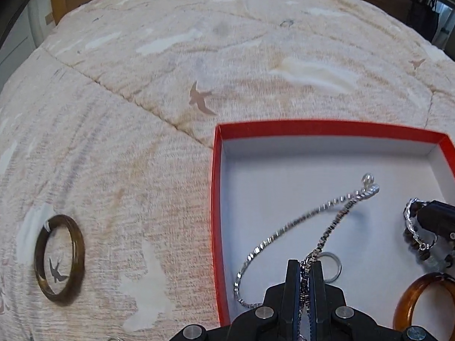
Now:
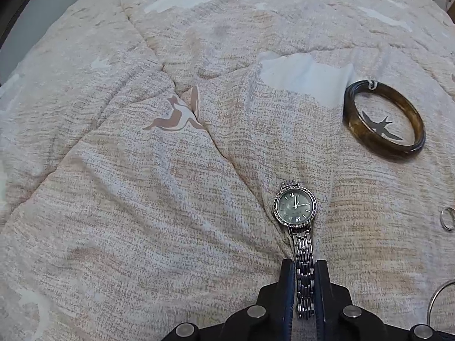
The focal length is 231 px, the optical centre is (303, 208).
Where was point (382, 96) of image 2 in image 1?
[63, 225]
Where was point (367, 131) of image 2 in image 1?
[43, 285]
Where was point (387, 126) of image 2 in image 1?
[58, 268]
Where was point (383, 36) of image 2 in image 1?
[124, 92]
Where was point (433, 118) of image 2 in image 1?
[106, 214]
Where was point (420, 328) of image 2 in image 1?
on the gripper
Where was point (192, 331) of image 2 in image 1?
on the gripper
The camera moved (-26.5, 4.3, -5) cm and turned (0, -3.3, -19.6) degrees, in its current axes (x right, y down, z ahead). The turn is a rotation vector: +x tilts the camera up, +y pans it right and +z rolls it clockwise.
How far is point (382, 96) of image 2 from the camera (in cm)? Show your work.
Same point in image 1: (63, 225)
Lens distortion: too large to triangulate
Estimated depth ≈ 17.6 cm
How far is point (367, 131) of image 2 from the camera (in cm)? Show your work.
Same point in image 1: (43, 285)
Lens distortion: too large to triangulate
Estimated depth ≈ 14.8 cm
